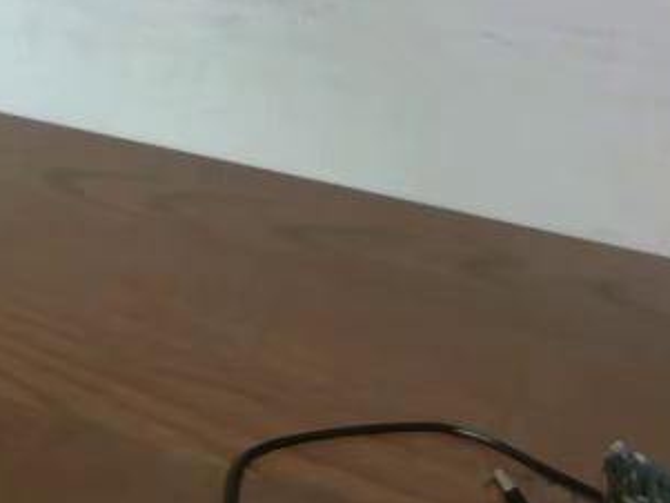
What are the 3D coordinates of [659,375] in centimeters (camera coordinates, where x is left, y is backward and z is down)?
(-19.1, -46.3, 7.4)

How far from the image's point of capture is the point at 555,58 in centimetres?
56.3

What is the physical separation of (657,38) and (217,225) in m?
0.34

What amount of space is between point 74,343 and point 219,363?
0.08 meters

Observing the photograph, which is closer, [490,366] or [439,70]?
[490,366]

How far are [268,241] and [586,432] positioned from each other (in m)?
0.24

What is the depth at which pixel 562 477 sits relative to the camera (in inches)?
14.32

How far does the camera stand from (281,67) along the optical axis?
59.9 centimetres

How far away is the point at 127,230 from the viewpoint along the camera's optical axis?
50.6cm

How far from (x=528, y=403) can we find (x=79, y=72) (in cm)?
47.1

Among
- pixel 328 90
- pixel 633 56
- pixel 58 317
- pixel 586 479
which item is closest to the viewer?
pixel 586 479

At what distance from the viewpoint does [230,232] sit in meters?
0.53

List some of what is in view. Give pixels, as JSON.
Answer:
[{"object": "long thin black cord", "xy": [361, 430]}]

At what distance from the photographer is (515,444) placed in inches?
15.01

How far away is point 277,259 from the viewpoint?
1.652 ft

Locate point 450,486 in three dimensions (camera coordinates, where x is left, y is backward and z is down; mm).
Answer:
(-52, -344, 110)

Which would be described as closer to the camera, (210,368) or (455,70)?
(210,368)

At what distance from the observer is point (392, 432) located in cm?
37.0
